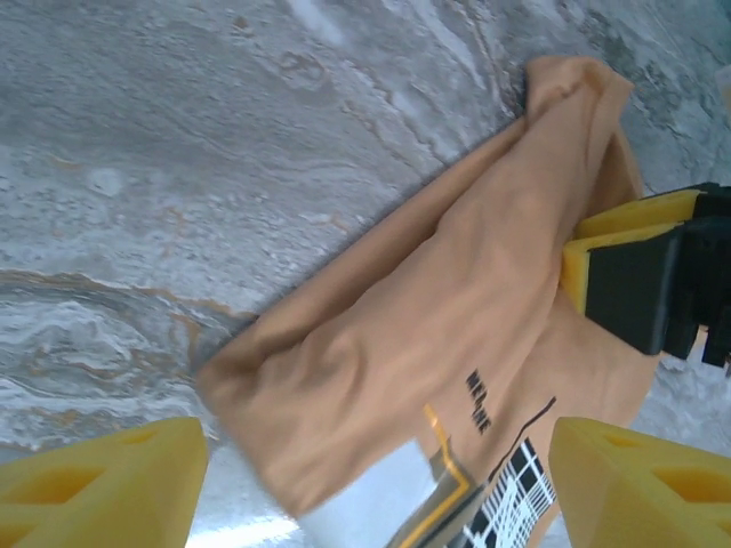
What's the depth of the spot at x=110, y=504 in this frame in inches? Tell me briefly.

Maybe 2.5 inches.

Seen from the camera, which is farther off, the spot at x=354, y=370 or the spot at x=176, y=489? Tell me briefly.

The spot at x=354, y=370, by depth.

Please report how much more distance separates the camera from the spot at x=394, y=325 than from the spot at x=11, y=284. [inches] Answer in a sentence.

It's 1.9 inches deeper.

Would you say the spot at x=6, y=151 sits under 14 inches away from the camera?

yes

